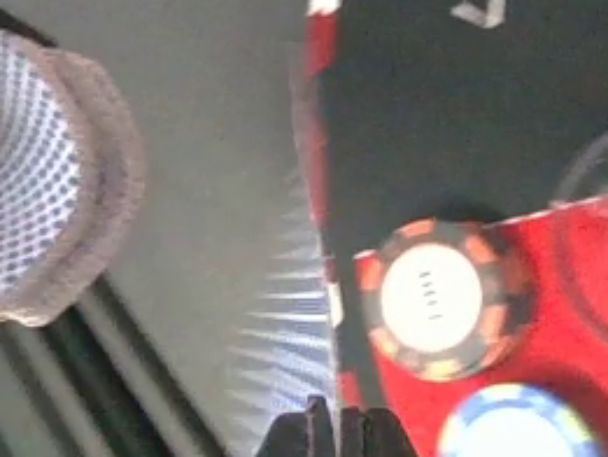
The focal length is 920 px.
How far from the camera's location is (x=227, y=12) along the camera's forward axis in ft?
1.003

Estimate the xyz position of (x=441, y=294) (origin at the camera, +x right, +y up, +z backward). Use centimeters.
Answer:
(3.5, -1.7, -23.7)

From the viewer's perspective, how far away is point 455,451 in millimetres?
234

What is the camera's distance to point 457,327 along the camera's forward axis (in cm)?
23.4

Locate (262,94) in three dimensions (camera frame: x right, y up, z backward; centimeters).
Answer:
(-1.4, 4.4, -29.4)

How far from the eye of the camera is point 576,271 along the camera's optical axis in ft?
0.750

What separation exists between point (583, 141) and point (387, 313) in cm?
6.8

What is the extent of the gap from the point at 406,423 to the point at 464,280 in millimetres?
47

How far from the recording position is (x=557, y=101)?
0.236 m

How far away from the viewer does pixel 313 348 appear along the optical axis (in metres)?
0.276

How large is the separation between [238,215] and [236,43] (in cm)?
5.8

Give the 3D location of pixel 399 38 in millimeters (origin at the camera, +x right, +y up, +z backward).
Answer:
(28, 56, -265)

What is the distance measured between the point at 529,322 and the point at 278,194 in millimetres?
91

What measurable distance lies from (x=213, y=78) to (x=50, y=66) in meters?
0.146

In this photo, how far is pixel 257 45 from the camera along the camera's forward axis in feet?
0.975

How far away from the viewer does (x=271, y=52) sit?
0.963 feet

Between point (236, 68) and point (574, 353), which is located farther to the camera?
point (236, 68)

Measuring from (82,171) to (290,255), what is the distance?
0.127m

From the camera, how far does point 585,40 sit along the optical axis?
0.233 m
